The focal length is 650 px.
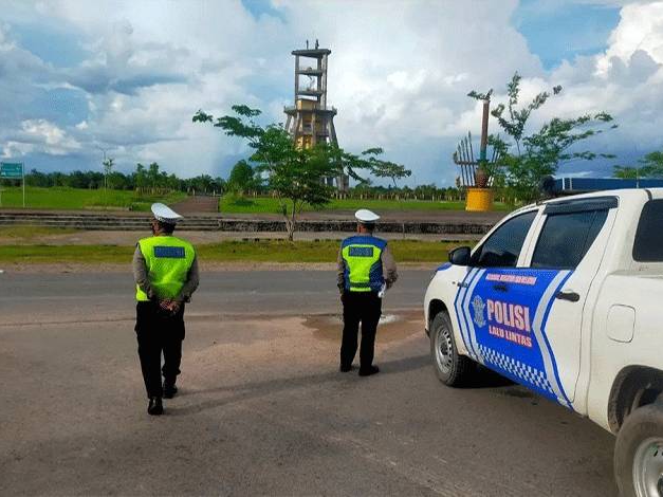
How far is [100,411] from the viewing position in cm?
535

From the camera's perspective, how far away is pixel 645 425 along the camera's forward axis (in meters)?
3.30

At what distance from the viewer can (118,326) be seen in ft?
29.8

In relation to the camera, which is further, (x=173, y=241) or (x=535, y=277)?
(x=173, y=241)

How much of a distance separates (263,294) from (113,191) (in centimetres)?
7025

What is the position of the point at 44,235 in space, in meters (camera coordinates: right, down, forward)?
(-12.99, -0.60, 29.05)

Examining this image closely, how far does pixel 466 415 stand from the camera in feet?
17.7

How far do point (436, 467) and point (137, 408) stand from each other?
2616mm

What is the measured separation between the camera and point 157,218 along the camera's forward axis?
531cm

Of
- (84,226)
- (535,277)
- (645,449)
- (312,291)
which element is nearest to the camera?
(645,449)

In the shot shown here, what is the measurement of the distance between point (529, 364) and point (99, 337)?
578 centimetres

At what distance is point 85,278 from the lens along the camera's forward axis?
14.7 m

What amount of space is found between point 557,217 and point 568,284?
0.84 metres

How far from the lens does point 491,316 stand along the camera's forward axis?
509 cm

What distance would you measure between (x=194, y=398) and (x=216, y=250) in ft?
60.4

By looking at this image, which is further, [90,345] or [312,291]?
[312,291]

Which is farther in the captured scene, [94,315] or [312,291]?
[312,291]

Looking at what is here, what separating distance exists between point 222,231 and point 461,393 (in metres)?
28.4

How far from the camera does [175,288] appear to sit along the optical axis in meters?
5.34

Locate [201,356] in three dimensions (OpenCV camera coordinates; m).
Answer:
(-1.50, 1.25, 7.43)

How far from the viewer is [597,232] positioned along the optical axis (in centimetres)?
413

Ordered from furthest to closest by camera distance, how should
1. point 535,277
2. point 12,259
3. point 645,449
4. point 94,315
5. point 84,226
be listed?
point 84,226 → point 12,259 → point 94,315 → point 535,277 → point 645,449

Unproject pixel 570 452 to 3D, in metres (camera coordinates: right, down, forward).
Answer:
(1.67, 1.42, 4.61)
